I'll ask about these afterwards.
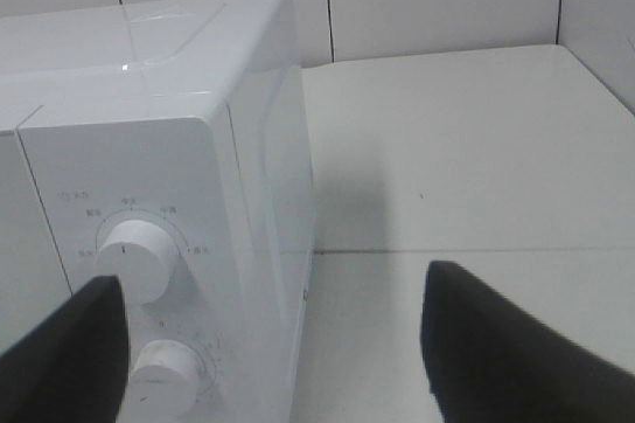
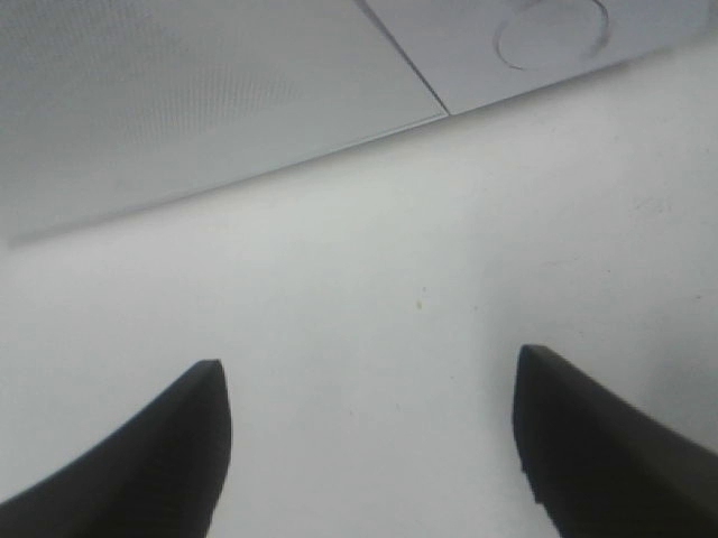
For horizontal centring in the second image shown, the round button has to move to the left.
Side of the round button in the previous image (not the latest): left.
